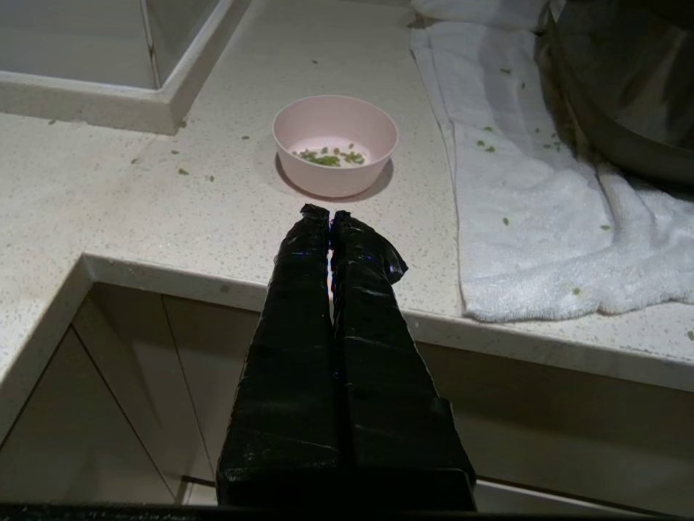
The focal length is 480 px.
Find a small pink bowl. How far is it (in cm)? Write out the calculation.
Position in the image: (335, 121)
Edge pixels: (277, 146), (395, 146)
Size in the image = 395 - 277 = 118 px
True size ≈ 11.5 cm
Depth = focal length * true size / size in the image = 480 * 11.5 / 118 = 46.8 cm
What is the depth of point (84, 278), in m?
0.410
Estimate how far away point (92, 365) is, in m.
0.489
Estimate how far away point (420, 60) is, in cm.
62.2
